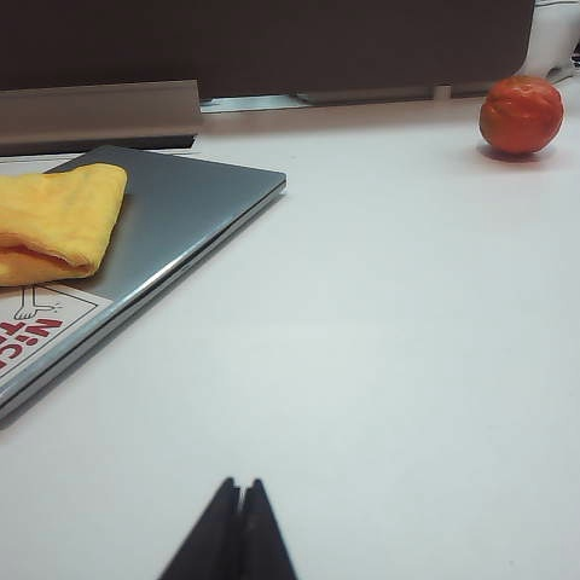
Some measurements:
Input: Locate a laptop with one point.
Output: column 174, row 213
Input: Where in the image do you see the white sticker, and how far from the camera (in centimetres)?
Output: column 3, row 332, 33.3 centimetres
